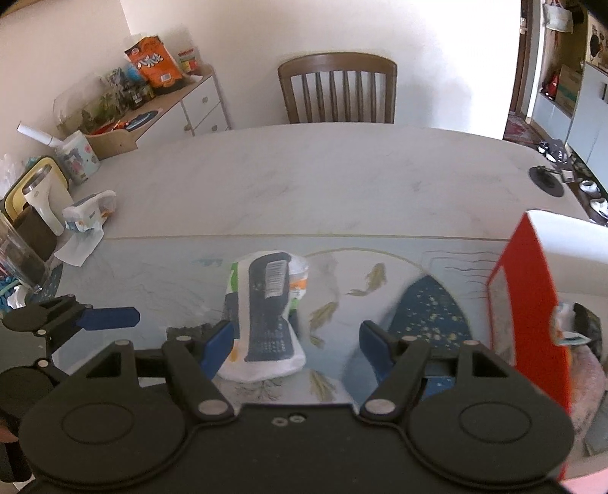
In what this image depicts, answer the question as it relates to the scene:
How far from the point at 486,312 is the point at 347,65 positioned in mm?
1000

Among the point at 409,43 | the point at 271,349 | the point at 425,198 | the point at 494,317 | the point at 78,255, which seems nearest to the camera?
the point at 271,349

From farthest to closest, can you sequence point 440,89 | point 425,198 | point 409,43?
point 440,89 → point 409,43 → point 425,198

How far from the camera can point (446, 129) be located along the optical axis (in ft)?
3.372

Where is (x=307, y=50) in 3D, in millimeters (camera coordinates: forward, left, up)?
(878, -42, 811)

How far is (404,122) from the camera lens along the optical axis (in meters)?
1.058

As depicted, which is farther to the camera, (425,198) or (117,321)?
(425,198)

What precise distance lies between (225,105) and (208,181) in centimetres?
89.0

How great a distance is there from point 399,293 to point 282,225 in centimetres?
16.5

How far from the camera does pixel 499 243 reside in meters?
0.289

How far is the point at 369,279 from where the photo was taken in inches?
11.42

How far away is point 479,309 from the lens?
0.805 ft

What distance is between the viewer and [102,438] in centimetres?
3.8

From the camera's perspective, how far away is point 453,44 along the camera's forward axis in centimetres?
72.3

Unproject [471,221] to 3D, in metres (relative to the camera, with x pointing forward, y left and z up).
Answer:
(0.317, -0.226, 0.050)

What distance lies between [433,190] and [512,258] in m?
0.188

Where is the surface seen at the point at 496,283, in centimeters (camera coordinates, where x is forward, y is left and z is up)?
(23.0, -19.7, -2.3)

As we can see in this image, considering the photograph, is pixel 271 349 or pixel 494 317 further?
pixel 494 317

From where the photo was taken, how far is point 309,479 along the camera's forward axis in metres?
0.038

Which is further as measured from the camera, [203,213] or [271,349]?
[203,213]

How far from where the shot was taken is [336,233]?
335 millimetres

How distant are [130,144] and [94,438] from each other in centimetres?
79.0

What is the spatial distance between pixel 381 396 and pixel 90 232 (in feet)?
1.782
